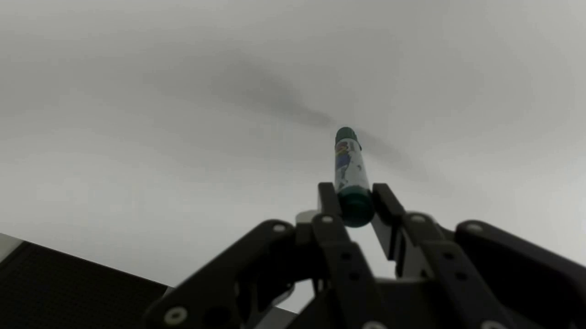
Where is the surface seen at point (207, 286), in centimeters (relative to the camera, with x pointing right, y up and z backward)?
(-2.4, -3.3, -9.1)

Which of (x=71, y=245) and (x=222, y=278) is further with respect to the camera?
(x=71, y=245)

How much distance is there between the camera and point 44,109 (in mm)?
318

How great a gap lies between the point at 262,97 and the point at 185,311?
215 millimetres

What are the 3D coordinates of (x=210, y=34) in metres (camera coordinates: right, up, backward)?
(-0.063, 0.100, -0.253)

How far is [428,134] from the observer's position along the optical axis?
27.4 centimetres

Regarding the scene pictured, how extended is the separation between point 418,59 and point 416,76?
13mm

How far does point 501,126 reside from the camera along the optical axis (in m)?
0.261

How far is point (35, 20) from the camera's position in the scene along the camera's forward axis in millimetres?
268

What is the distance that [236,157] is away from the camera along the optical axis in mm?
317

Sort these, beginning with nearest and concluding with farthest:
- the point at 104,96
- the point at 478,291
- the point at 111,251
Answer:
1. the point at 478,291
2. the point at 104,96
3. the point at 111,251

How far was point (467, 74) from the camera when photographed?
242 millimetres

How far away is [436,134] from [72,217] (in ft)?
1.364

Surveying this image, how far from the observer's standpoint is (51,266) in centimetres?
60.6

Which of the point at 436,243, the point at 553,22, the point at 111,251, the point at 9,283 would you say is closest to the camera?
the point at 436,243

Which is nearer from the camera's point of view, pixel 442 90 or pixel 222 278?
pixel 222 278

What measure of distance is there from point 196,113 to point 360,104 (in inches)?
5.57

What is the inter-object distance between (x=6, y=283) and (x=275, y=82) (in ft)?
2.058

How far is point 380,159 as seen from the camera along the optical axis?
294 mm

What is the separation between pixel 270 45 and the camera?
0.826ft

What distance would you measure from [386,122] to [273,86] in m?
0.096

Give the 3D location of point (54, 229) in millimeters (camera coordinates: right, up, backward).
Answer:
(-304, -81, -427)

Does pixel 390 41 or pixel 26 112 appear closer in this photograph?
pixel 390 41
